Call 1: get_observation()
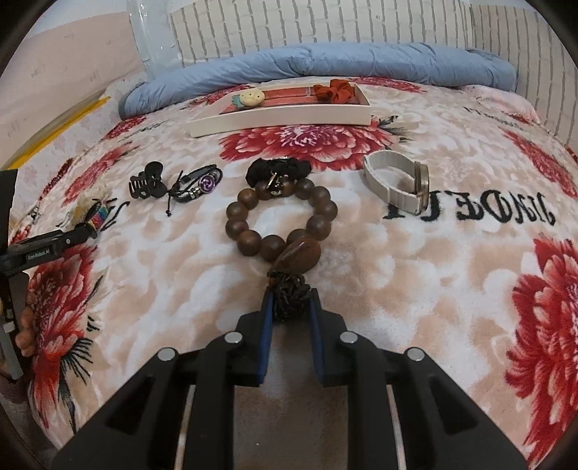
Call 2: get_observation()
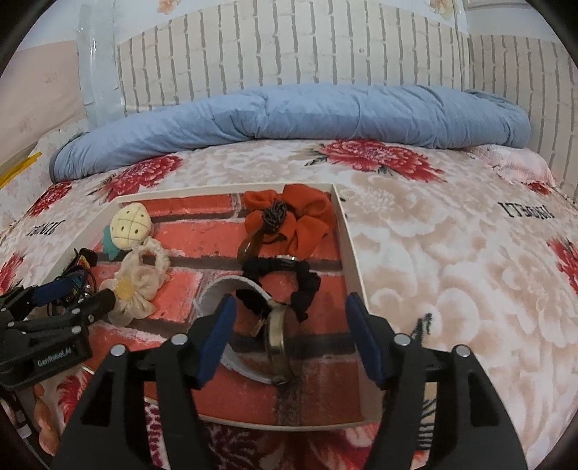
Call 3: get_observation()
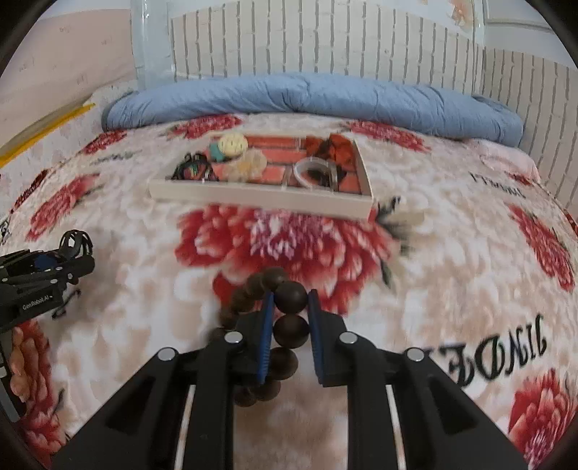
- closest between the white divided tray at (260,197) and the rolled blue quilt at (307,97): The white divided tray.
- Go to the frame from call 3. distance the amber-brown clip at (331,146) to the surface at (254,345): 36.9 cm.
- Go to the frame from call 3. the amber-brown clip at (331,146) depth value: 37.1 cm.
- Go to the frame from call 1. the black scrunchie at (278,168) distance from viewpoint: 19.9 cm.
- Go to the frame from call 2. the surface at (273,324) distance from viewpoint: 10.9 cm.
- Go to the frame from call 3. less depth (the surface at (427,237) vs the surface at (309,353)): The surface at (309,353).
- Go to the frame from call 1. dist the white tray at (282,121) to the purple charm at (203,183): 18.7 cm.
